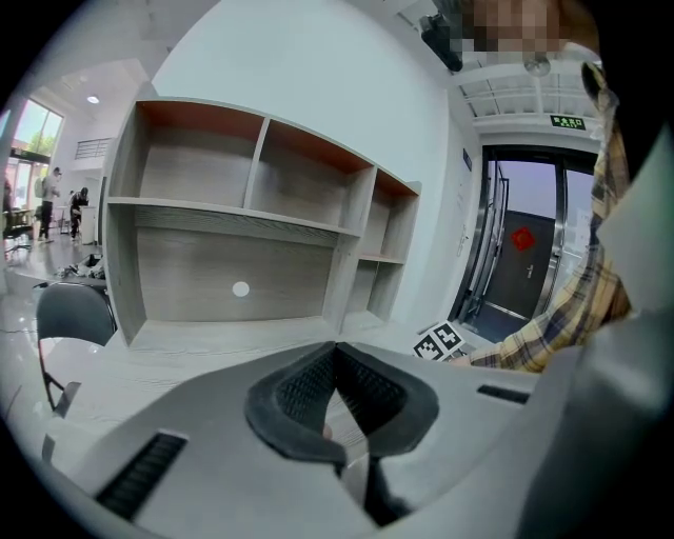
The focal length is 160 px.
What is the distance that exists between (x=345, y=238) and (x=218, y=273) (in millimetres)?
417

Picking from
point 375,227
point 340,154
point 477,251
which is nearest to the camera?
point 340,154

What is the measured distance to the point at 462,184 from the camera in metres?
1.153

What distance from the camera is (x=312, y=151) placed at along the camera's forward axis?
16.26 inches

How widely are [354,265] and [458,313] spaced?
84.96 inches

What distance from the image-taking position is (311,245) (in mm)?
524

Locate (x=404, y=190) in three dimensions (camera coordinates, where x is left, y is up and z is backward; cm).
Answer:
(-28.5, 31.7, -56.9)

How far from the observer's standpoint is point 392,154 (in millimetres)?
593

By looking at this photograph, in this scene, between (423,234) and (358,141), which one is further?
(423,234)

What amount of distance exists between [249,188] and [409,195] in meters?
0.603

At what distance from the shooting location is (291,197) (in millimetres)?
446

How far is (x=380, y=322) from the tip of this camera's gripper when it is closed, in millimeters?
629

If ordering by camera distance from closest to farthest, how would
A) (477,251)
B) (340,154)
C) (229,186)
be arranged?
(229,186)
(340,154)
(477,251)

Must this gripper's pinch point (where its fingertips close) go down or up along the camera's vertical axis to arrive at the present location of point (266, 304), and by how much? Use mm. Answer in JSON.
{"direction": "down", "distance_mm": 68}

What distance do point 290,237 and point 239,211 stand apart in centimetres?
19.9

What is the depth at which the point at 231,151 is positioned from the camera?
320mm

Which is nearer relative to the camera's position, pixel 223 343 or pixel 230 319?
pixel 223 343

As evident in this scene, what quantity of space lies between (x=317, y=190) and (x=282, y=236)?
188 mm

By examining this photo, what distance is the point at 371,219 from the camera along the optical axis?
2.067 feet

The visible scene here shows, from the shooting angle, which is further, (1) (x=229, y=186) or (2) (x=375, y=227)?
(2) (x=375, y=227)

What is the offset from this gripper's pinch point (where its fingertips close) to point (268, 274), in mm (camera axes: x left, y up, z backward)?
(216, 36, -368)

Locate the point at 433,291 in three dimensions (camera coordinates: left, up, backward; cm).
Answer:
(-85.9, -19.4, -123.7)

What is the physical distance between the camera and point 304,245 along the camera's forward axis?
512 millimetres

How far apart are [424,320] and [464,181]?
1417 millimetres

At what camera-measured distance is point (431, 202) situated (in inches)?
33.23

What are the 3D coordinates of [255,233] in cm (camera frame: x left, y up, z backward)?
(22.5, 10.2, -42.1)

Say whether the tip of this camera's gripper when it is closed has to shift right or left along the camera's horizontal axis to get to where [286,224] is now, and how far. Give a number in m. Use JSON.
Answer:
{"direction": "left", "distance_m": 0.149}
